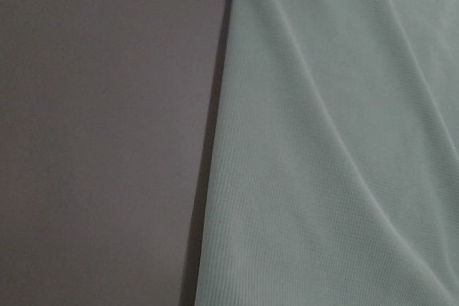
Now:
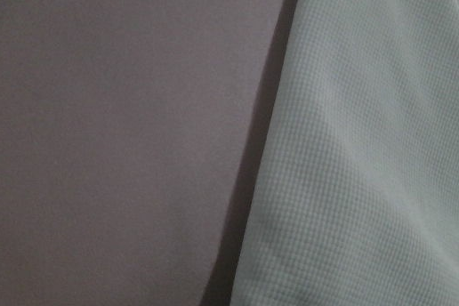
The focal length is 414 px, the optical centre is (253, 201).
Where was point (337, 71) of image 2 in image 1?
[246, 239]
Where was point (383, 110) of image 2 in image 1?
[289, 257]
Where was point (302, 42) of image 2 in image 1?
[215, 225]
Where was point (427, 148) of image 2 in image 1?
[330, 276]
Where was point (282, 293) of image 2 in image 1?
out of view
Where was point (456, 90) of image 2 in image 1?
[351, 218]
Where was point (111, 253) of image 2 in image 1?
out of view
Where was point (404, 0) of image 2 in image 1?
[298, 154]
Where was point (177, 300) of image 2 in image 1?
out of view
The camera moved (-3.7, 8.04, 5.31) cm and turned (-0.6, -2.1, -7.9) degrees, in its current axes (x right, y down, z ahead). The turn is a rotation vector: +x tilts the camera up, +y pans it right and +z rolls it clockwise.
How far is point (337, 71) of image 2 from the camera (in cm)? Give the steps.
In image 1: (246, 239)
Lens distortion: small
Without the rotation = (246, 239) rotated by (0.6, 2.1, 7.9) degrees = (256, 234)
Shift in y = 234 - 71 = 163 px
Pixels from centre = 234 - 201 = 33 px
Depth = (focal length * move down - pixels from centre * move ahead) / shift = (414 * 8.04 - 33 * 5.31) / 163 = (3328.56 - 175.23) / 163 = 3153.33 / 163 = 19.3 cm
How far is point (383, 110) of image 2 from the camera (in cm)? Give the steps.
In image 1: (289, 257)
Lens distortion: small
Without the rotation = (289, 257) rotated by (0.6, 2.1, 7.9) degrees = (296, 258)
Shift in y = 258 - 110 = 148 px
Pixels from centre = 258 - 201 = 57 px
Depth = (focal length * move down - pixels from centre * move ahead) / shift = (414 * 8.04 - 57 * 5.31) / 148 = (3328.56 - 302.67) / 148 = 3025.89 / 148 = 20.4 cm
